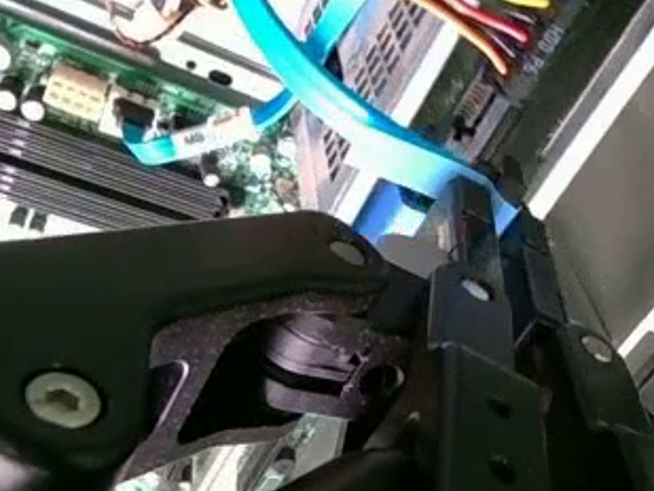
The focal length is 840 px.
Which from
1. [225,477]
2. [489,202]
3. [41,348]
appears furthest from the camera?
[225,477]

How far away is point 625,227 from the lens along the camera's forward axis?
25.8 centimetres

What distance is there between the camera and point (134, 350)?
81mm

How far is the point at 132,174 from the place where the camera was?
33.4 centimetres

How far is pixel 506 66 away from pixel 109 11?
0.607ft

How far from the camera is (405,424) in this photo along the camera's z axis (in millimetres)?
96

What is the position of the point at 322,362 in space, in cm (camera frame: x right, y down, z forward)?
(0.0, 1.5, 11.1)

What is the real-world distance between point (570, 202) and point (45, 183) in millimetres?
196

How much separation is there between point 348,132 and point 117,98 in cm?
17.6

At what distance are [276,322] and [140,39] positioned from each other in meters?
0.23

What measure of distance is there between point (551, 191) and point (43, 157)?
207 millimetres

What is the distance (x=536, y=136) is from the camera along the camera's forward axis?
0.18m

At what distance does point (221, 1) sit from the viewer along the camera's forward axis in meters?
0.25

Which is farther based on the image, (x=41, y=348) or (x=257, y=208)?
(x=257, y=208)

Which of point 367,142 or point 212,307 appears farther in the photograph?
point 367,142

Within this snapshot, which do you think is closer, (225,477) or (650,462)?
(650,462)

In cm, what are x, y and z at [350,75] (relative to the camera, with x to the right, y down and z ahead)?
(0.7, -4.7, 23.5)

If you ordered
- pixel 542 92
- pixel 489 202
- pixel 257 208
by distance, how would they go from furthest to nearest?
pixel 257 208 > pixel 542 92 > pixel 489 202

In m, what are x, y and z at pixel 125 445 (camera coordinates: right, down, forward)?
(-0.017, 0.017, 0.071)

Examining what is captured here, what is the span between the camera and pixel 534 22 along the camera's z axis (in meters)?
0.16

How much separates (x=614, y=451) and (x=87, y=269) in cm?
6.2

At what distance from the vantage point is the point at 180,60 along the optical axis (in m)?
0.32

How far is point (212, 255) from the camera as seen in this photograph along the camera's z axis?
100 millimetres
